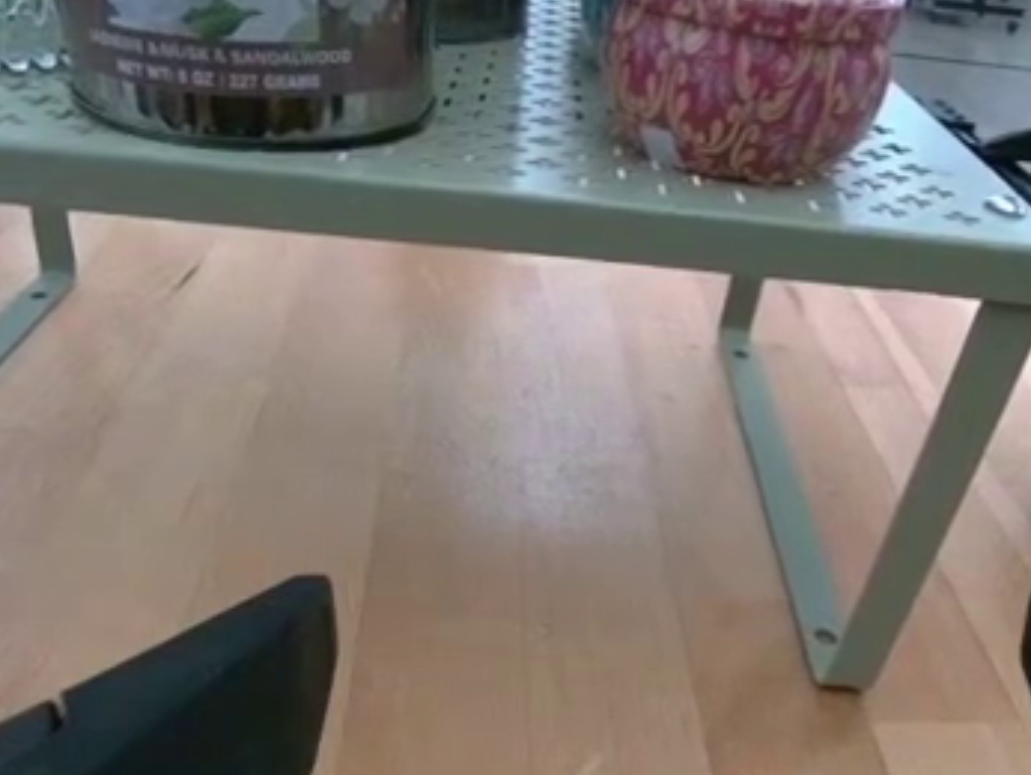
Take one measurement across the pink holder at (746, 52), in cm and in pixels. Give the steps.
Physical span ≈ 5.8 cm
Opposite edges: (609, 40), (885, 89)
Span in the image = √((885 − 609)² + (89 − 40)²) = 280 px
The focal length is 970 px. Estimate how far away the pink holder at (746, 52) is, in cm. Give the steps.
Distance = focal length × physical span ÷ span in the image = 970 × 5.8 ÷ 280 = 20.1 cm
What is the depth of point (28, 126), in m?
0.181
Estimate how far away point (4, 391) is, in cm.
33.5
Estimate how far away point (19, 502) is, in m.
0.291
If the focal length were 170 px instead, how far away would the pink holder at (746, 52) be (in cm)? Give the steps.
Distance = focal length × physical span ÷ span in the image = 170 × 5.8 ÷ 280 = 3.5 cm
